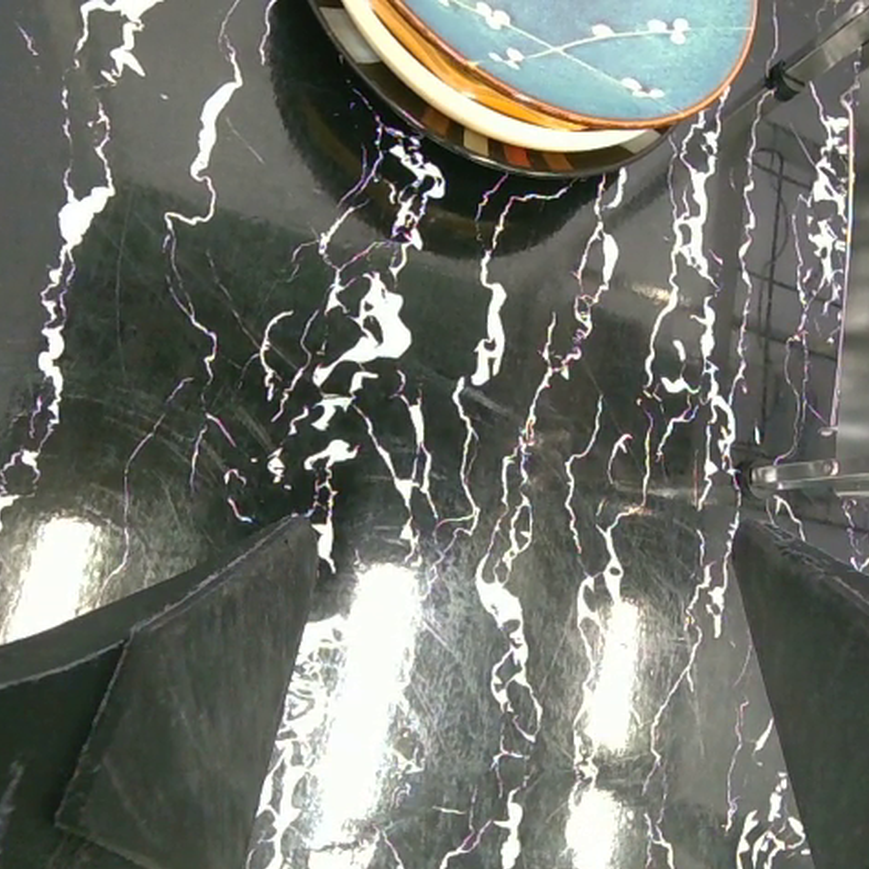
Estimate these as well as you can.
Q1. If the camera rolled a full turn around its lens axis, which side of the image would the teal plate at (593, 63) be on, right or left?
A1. Right

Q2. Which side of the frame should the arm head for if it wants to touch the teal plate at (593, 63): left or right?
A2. Right

